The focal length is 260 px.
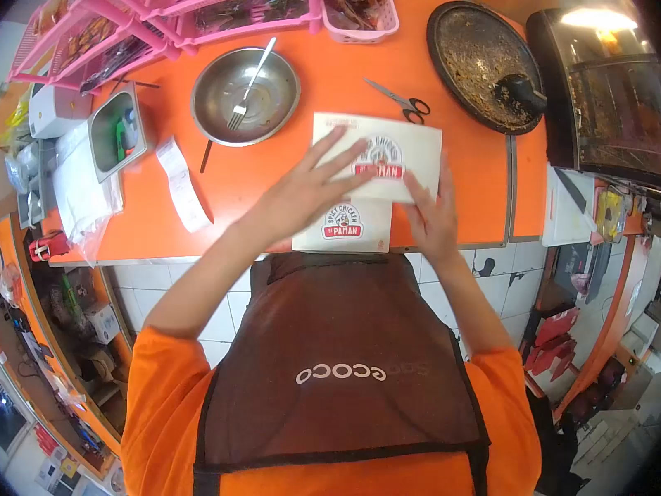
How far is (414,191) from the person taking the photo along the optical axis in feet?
1.094

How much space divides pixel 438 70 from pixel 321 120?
34.5 cm

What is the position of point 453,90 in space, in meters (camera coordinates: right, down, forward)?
(0.263, -0.328, 0.410)

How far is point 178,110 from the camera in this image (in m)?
0.431

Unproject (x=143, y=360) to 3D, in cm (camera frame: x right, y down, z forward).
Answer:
(-23.1, 14.2, 22.9)

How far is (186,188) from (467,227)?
643mm

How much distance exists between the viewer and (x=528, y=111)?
17.31 inches

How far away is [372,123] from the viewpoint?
30.5 centimetres

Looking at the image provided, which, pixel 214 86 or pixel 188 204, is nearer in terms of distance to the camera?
pixel 214 86

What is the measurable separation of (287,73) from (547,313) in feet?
9.739

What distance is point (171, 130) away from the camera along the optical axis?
0.440m

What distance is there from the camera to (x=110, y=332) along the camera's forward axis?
1.288 meters

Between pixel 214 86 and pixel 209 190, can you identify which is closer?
pixel 214 86

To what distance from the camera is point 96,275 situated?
1.298m

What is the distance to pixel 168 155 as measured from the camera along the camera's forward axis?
0.443 metres

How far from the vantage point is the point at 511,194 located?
53.9cm

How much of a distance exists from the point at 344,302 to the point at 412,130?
0.245 metres

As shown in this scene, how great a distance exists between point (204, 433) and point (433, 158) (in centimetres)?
41.7

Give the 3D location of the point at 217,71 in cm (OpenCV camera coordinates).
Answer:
(-21.5, -34.3, 36.7)

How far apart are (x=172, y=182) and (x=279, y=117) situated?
0.267m
